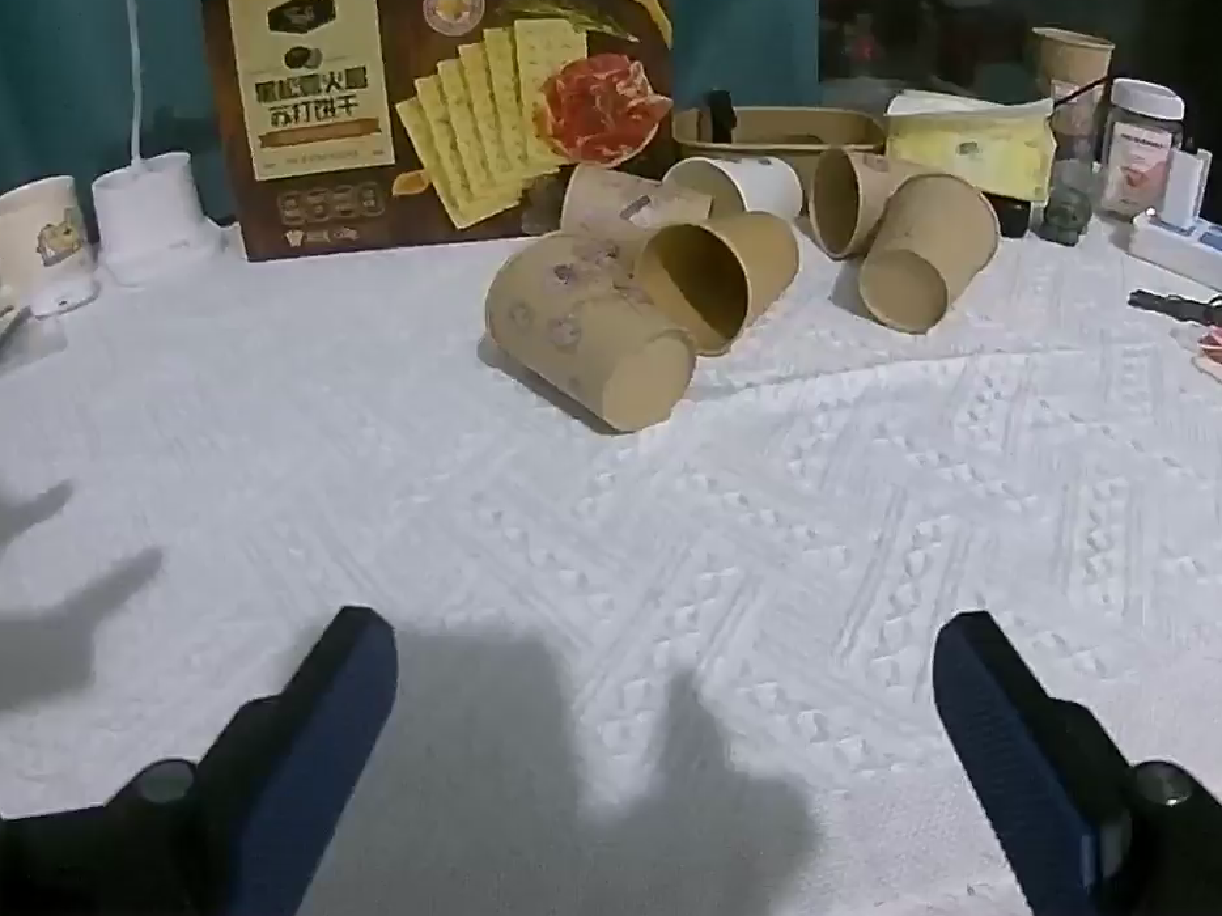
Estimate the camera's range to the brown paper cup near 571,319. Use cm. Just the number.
35
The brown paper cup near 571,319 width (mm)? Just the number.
58
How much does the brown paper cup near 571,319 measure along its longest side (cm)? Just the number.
10
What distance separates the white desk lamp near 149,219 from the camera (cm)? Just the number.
54
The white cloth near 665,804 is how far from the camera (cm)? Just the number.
21
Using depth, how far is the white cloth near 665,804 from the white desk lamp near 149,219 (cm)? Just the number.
58
